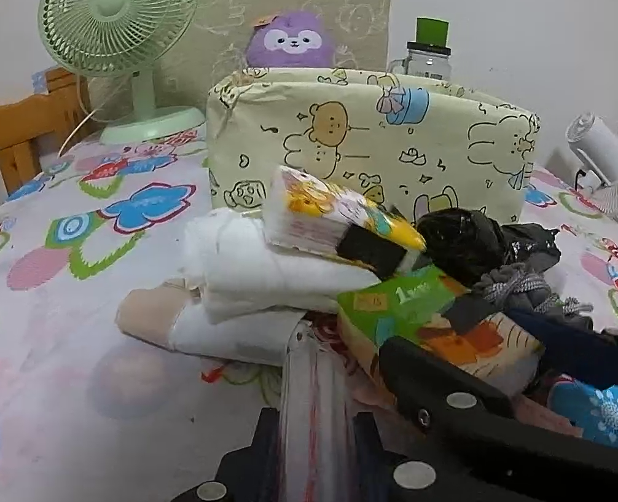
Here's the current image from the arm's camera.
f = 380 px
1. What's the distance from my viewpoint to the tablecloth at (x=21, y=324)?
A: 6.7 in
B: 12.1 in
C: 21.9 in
A
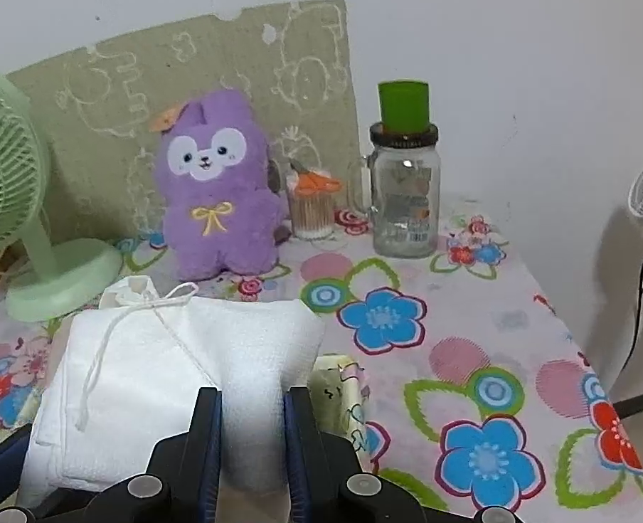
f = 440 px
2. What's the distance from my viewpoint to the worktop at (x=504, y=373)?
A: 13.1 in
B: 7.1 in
A
